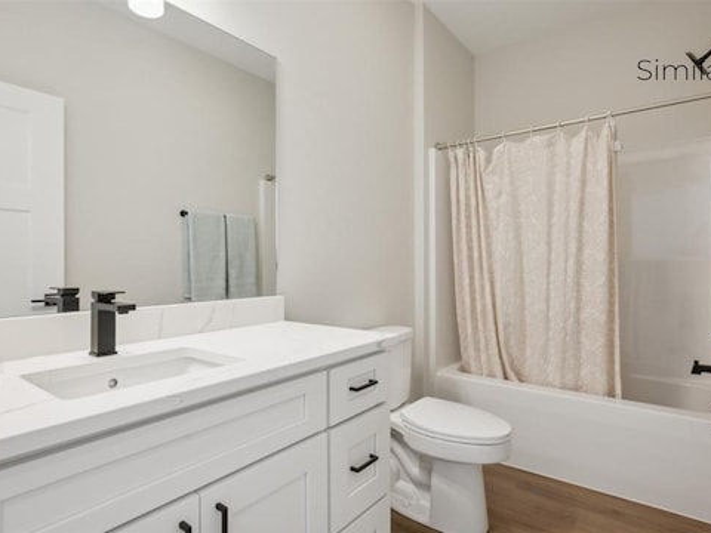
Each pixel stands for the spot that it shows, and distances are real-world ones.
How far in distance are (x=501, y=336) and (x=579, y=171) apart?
0.98 metres

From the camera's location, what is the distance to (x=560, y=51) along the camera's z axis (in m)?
2.90

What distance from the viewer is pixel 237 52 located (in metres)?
1.56

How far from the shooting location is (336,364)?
1.13m

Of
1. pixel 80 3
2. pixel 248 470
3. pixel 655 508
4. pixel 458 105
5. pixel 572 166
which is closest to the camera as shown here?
pixel 248 470

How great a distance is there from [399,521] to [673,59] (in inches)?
114

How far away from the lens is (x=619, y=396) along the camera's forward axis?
2201mm

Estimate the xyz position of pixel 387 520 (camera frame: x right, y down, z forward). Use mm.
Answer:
(98, 783, 1347)

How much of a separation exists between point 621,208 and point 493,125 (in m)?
1.03

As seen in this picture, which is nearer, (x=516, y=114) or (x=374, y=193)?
(x=374, y=193)

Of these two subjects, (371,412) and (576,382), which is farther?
(576,382)

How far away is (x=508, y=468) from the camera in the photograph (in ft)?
7.44

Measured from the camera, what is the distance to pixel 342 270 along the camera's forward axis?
203 cm

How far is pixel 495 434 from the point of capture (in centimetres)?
165

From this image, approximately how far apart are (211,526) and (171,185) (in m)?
0.96

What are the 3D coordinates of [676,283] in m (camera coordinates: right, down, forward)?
(1.87, 0.10, 2.56)

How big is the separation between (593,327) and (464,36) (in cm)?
204

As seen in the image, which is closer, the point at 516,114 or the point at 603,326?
the point at 603,326

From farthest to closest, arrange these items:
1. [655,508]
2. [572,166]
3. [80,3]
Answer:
[572,166]
[655,508]
[80,3]

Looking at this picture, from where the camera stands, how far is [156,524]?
0.73 metres

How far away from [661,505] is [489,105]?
8.45ft

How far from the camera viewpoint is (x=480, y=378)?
2.45 metres

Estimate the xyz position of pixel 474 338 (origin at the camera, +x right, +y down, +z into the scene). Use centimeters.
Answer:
(70, 42, 258)
